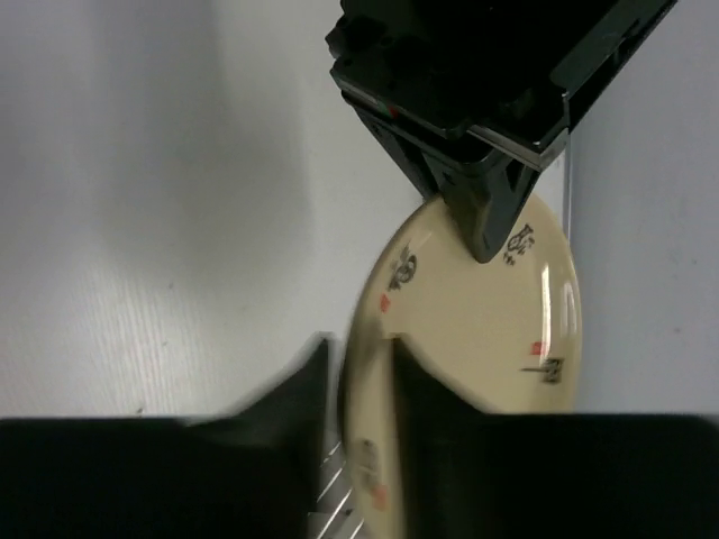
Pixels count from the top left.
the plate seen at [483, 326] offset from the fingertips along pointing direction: 3.2 cm.
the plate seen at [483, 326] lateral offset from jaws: 5.5 cm to the right.
